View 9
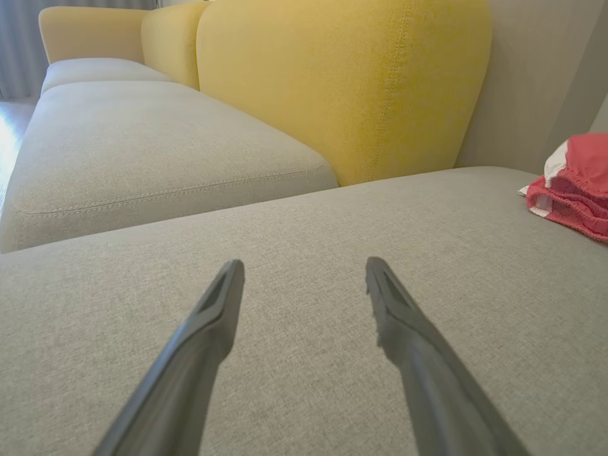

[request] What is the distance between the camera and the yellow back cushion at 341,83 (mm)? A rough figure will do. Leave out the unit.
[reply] 637
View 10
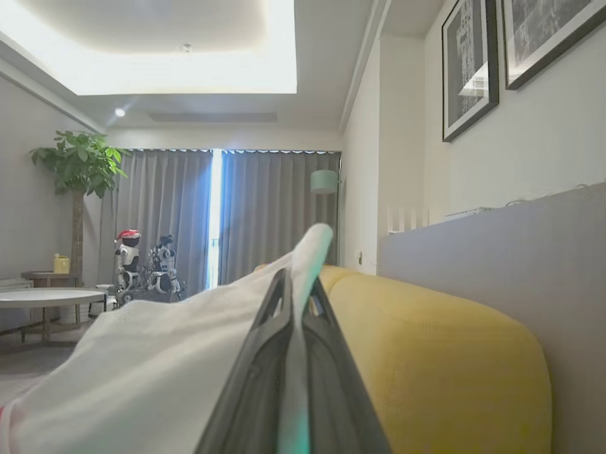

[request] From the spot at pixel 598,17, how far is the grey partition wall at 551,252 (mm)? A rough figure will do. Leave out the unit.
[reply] 658
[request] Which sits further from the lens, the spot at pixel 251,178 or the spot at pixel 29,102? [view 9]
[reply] spot at pixel 29,102
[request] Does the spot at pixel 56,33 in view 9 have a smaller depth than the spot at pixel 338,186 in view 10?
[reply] Yes
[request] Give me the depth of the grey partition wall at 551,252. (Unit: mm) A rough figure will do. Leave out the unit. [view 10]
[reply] 568
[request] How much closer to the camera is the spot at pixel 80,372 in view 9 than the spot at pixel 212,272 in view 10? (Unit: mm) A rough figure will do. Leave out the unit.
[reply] 3685
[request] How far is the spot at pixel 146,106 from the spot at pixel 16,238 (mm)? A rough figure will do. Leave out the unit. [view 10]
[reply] 1914
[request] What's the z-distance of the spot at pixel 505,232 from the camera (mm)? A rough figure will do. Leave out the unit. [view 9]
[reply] 321
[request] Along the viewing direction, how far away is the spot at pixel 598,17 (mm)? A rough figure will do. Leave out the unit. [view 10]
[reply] 775
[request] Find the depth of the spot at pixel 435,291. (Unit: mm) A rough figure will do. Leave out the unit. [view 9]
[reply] 230
